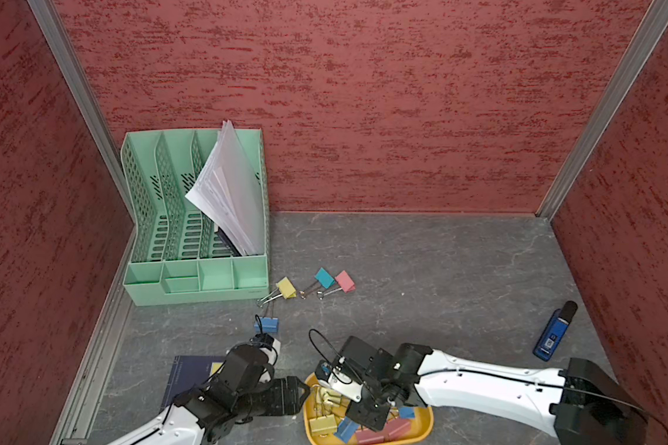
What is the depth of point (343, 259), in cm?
113.5
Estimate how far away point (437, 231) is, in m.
1.197
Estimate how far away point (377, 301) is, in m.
1.052
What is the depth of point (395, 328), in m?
1.003
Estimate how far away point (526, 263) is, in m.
1.134
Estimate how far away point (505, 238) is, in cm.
118.7
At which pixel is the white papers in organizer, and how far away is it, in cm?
(228, 187), 95.8 cm
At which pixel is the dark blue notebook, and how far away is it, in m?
(188, 371), 0.929 m
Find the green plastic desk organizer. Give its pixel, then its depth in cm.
(179, 254), 113.1 cm
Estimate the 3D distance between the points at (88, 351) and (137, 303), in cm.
15.8
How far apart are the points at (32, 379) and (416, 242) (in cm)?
93.4
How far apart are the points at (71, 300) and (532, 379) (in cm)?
92.1
